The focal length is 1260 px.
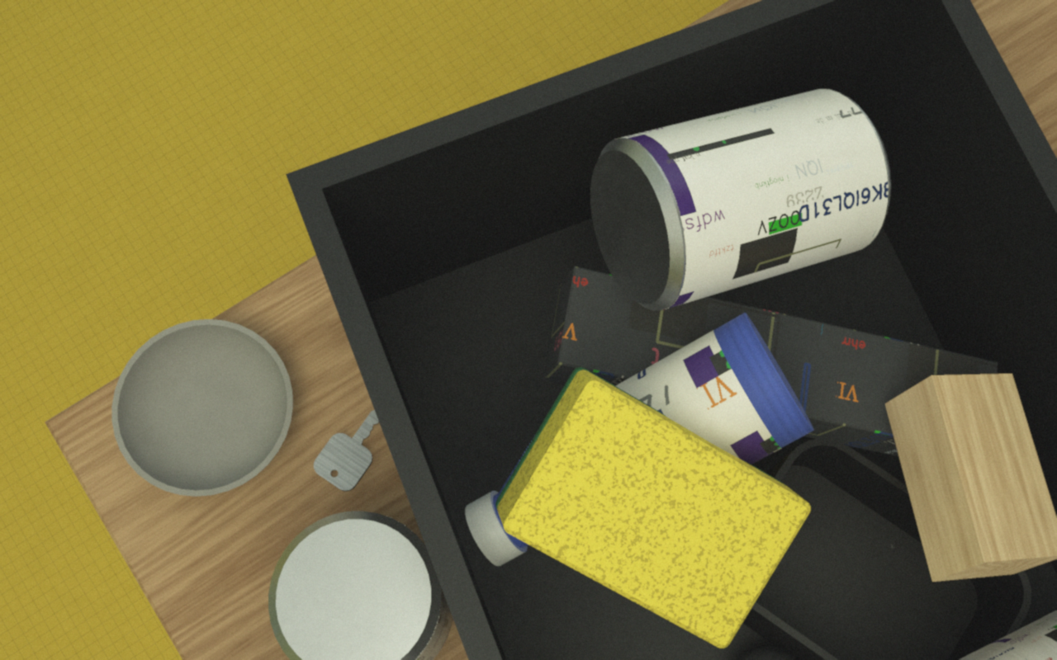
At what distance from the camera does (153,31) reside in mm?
1465

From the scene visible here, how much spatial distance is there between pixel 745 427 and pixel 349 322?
0.537ft

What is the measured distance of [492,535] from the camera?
1.756ft

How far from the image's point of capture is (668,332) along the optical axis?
1.815 feet

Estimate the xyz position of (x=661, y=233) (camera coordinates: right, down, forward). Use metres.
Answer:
(0.053, -0.039, 0.500)

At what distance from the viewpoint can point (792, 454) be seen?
1.951 ft

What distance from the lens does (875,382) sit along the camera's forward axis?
566 mm

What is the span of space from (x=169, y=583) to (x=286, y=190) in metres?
0.83

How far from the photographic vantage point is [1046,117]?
0.71m

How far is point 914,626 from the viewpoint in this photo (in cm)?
63.4

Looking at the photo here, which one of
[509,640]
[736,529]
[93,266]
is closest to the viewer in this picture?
[736,529]

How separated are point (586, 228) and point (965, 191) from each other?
20.2 centimetres

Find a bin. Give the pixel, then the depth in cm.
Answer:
(871, 573), 64.1 cm

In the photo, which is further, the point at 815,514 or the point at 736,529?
the point at 815,514

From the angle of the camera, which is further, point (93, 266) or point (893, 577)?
point (93, 266)

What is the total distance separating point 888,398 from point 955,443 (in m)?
0.05

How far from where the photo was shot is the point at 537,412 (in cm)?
66.5

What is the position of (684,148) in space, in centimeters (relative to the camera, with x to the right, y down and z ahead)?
(6.3, -7.3, 50.5)

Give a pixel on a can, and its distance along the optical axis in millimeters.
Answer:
[738, 196], 502 millimeters
